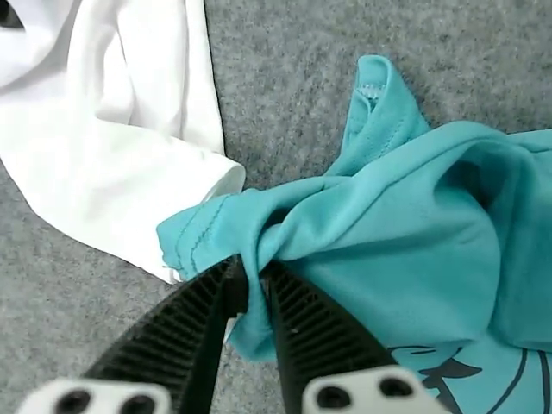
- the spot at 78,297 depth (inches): 8
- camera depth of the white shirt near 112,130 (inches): 7
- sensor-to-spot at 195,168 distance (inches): 7
